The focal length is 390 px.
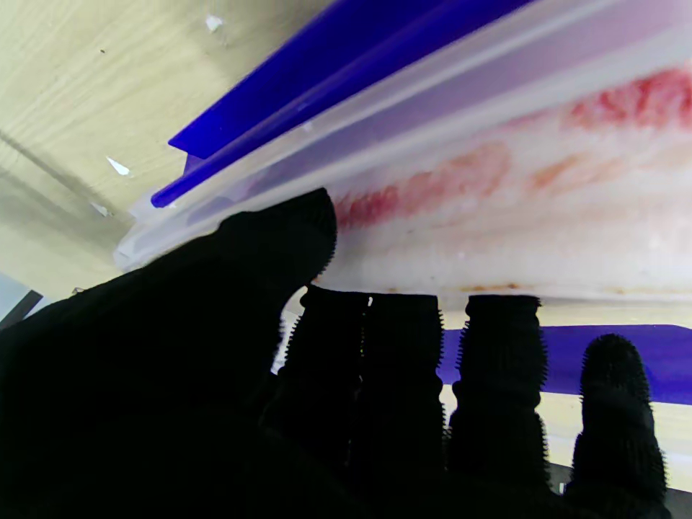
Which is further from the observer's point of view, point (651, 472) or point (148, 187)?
point (148, 187)

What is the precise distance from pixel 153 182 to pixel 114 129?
35 millimetres

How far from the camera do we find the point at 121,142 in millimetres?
210

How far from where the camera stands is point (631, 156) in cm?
8.0

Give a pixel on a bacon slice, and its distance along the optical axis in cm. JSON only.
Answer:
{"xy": [538, 223], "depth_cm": 8.9}

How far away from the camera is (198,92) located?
0.532ft

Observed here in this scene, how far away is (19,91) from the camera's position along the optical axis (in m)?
0.206

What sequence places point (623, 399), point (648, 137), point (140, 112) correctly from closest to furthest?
point (648, 137)
point (623, 399)
point (140, 112)

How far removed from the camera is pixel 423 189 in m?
0.102

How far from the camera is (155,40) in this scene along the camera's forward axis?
0.487 feet

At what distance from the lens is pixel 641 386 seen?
0.361 feet

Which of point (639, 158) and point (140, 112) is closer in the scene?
point (639, 158)

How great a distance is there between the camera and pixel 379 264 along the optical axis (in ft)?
0.357

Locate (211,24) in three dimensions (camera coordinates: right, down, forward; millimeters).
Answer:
(-46, -80, 135)

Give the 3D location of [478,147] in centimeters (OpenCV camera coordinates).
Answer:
(3.2, -2.7, 9.4)

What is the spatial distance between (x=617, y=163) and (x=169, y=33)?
0.491 feet

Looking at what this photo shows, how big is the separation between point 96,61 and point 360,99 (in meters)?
0.132

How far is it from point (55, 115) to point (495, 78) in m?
0.227
